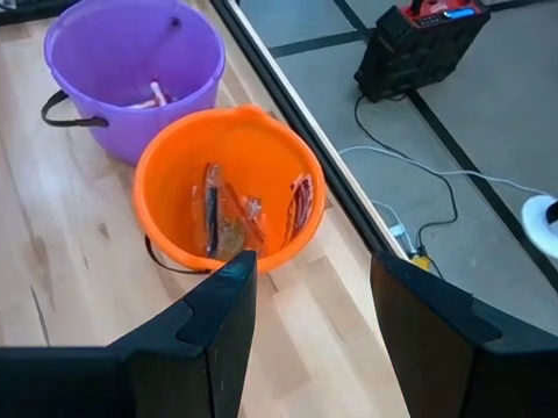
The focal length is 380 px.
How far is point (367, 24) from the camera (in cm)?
203.1
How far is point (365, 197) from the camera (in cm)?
49.5
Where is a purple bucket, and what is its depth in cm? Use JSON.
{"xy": [120, 42], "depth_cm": 45.8}
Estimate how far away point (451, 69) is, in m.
1.846
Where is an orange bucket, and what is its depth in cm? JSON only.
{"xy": [234, 138], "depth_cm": 39.0}
